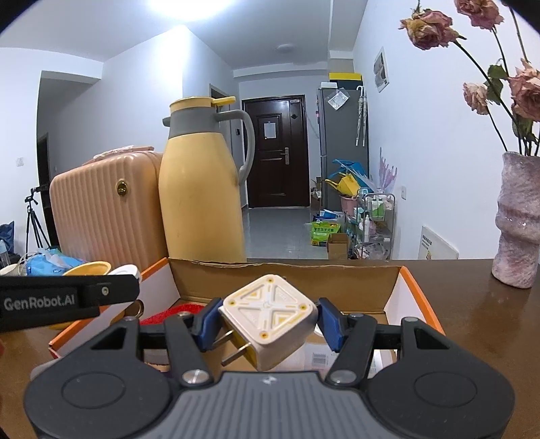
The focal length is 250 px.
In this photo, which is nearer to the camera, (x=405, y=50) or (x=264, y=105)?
(x=405, y=50)

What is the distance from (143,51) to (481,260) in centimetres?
354.4

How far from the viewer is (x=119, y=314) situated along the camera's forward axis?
24.7 centimetres

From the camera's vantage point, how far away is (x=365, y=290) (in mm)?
297

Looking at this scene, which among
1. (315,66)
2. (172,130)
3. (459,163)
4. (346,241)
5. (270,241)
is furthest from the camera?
(315,66)

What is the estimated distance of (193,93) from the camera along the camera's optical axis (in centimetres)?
249.9

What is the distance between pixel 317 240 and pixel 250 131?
2.34 metres

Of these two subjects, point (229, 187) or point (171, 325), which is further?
point (229, 187)

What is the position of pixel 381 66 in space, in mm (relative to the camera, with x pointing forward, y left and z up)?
(1532, -914, 1460)

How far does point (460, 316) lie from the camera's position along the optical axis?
266mm

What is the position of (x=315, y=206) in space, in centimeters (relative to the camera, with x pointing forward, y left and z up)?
(379.6, -69.0, 57.5)

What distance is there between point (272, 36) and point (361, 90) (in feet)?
4.91

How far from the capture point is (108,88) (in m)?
2.29

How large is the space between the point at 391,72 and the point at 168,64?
2310mm

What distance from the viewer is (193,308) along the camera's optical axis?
0.28 meters

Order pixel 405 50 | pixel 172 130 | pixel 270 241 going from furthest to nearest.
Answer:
pixel 270 241 → pixel 405 50 → pixel 172 130

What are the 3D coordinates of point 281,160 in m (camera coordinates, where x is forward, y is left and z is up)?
(4.355, -0.189, 1.500)

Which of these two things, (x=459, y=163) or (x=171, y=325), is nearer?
(x=171, y=325)

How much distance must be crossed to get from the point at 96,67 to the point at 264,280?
392.8 cm

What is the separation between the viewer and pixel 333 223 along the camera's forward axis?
2.61 m

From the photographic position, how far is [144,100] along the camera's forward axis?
90.75 inches

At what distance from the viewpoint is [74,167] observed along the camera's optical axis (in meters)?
2.73

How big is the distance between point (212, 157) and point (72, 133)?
390.3cm
